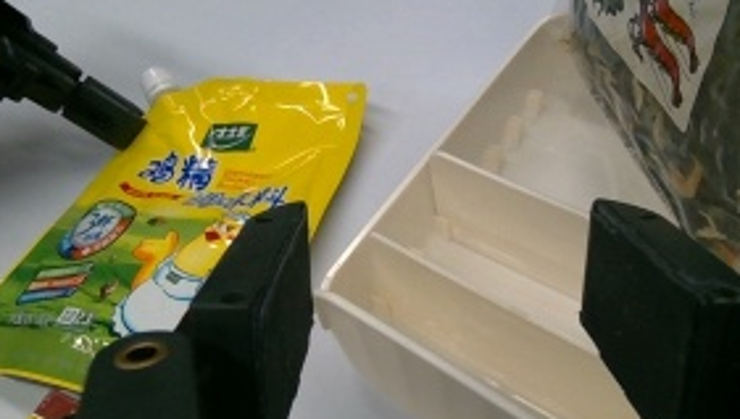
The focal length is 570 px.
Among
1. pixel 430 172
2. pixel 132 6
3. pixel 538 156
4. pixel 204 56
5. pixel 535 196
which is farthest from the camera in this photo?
pixel 132 6

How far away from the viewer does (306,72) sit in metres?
0.39

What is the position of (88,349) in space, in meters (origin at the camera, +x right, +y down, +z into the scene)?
(-0.119, 0.059, 0.249)

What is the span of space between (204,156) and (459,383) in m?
0.23

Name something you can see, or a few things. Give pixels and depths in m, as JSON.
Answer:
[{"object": "yellow pouch", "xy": [198, 204], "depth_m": 0.308}]

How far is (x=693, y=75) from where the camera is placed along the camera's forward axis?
180 millimetres

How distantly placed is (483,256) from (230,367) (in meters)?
0.21

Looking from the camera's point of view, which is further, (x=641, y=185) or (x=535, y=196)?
(x=641, y=185)

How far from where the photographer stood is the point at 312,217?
29.6 cm

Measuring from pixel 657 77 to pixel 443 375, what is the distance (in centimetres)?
13.3

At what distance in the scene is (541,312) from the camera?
0.820ft

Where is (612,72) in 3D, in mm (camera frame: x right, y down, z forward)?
(103, -58, 236)

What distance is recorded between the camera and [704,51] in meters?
0.17

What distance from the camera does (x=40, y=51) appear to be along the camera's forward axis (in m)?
0.33

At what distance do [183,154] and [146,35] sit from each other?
6.11 inches

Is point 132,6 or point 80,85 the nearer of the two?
point 80,85

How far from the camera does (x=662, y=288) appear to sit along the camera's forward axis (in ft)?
0.25

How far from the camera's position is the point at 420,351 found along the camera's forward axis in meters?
0.16
